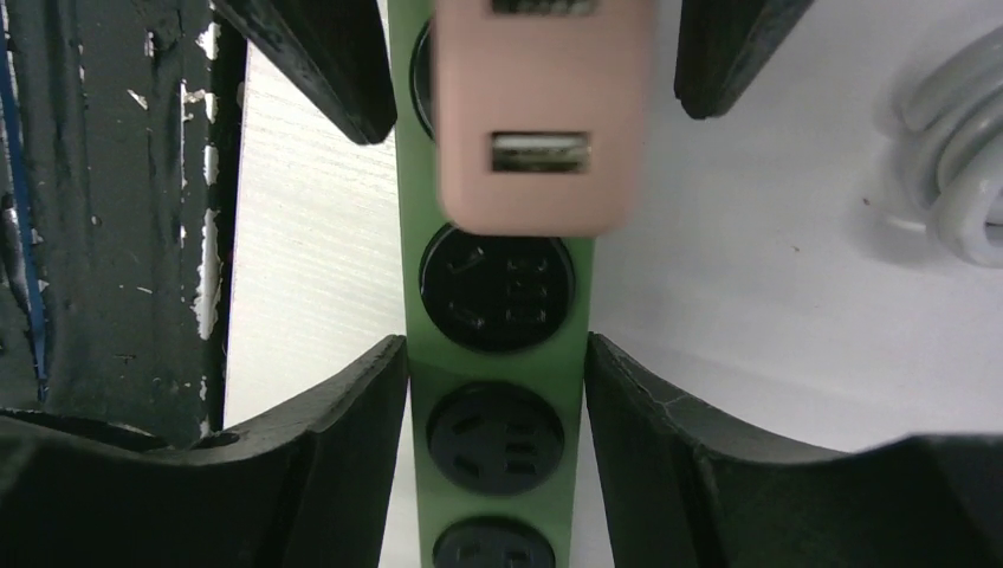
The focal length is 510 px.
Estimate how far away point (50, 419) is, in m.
0.193
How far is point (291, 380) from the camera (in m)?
0.179
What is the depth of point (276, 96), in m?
0.142
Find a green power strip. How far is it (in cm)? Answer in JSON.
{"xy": [541, 367], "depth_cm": 13.2}
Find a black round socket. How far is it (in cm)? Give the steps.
Position in the image: (496, 284)
Edge pixels: (420, 283), (572, 301)
Apparent span = √((572 - 420)² + (301 - 283)²) = 153 px
Physical span ≈ 3.6 cm
Distance from the camera = focal length · physical span / apparent span = 510 · 3.6 / 153 = 12.0 cm
